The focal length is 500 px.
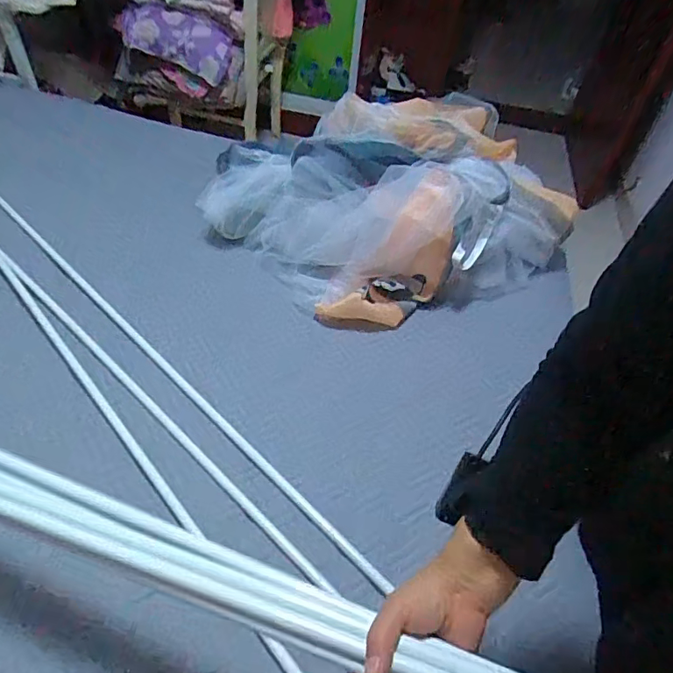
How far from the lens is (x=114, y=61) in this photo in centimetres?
194.3

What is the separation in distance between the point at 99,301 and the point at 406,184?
0.662 metres

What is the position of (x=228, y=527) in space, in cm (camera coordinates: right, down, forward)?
(-15.6, 27.4, 72.2)

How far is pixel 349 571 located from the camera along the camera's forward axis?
69.0cm

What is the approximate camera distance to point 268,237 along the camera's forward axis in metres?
1.075

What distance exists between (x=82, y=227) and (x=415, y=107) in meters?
0.783

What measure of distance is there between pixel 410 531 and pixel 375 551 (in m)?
0.062

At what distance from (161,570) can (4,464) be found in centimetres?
22.2

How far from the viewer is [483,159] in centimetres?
106.4

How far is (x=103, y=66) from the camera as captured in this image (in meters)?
1.977

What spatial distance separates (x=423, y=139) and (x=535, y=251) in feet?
1.112

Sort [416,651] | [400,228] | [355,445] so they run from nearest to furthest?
[416,651]
[355,445]
[400,228]

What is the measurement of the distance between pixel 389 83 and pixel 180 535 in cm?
254.5

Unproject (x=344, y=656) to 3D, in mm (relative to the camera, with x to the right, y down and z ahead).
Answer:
(7, 260, 408)

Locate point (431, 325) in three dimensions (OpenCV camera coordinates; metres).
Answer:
(0.194, -0.022, 1.024)

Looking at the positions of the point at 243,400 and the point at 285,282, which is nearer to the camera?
the point at 243,400

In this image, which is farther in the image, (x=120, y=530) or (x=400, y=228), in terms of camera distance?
(x=400, y=228)

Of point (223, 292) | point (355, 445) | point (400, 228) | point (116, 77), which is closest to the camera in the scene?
point (355, 445)

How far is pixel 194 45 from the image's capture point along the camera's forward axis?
1.812 meters

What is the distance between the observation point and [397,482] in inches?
31.15

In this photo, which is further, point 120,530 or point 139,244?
point 139,244

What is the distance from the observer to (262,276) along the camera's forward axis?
3.502 feet

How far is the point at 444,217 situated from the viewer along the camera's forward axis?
945mm
